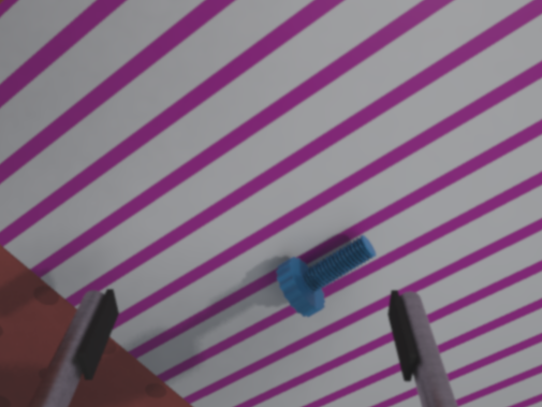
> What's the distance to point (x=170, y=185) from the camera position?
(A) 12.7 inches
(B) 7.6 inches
B
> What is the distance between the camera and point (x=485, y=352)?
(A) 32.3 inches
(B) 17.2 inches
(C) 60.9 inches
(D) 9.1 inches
D
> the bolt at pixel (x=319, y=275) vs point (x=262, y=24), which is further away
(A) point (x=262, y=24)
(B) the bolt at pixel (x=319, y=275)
B
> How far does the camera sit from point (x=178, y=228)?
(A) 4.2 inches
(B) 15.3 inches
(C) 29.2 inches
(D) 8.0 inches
D
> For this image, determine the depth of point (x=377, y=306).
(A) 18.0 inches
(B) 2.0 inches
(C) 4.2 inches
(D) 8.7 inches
D
